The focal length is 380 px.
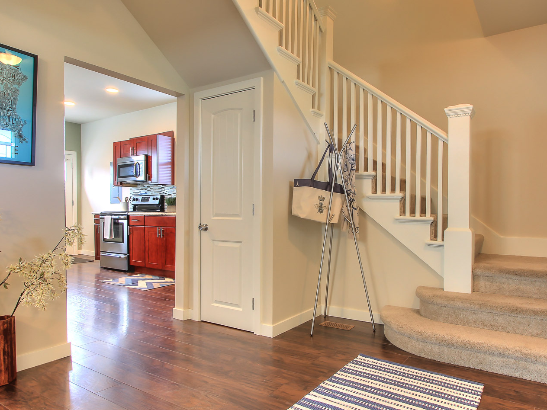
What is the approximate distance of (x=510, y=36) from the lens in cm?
340

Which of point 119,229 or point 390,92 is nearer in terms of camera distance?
point 390,92

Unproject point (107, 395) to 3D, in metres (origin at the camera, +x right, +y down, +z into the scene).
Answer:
(-0.86, 1.00, 2.08)

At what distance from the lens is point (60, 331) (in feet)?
8.69

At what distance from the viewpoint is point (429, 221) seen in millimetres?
2871

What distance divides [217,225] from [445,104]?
2.59m

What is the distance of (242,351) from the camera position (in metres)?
2.67

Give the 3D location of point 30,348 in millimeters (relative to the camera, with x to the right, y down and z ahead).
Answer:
(-1492, 891, 2502)

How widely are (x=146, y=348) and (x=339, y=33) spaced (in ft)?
13.1

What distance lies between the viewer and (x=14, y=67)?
7.95 ft

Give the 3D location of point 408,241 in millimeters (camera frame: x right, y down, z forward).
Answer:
(1096, 300, 2987)

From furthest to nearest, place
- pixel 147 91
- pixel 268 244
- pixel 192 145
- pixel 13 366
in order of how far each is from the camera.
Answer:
1. pixel 147 91
2. pixel 192 145
3. pixel 268 244
4. pixel 13 366

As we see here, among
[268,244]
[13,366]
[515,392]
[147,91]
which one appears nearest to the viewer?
[515,392]

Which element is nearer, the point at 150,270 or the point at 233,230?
the point at 233,230

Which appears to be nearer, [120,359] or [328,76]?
[120,359]

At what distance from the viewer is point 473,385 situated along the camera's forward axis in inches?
79.0

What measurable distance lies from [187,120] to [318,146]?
122 centimetres

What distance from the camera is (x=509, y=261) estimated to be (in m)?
2.93

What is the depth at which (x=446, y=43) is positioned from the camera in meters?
3.76

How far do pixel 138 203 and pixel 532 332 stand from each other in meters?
6.26

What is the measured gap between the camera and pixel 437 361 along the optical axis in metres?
2.37

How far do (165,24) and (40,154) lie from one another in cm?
128

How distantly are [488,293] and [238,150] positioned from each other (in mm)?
2221
